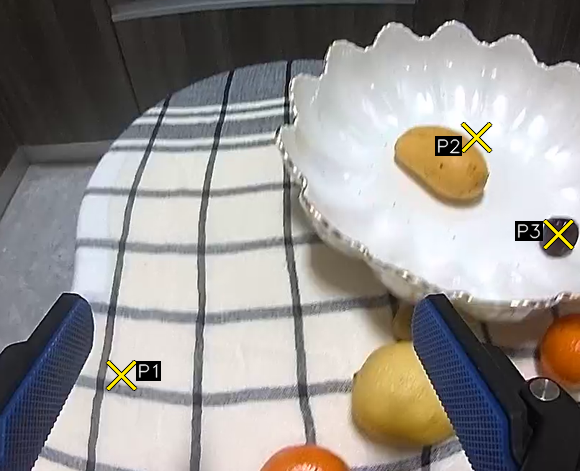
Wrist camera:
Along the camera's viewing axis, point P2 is 0.363m out.
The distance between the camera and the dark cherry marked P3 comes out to 0.268m.
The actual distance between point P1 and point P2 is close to 0.337m.
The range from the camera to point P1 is 0.252m.
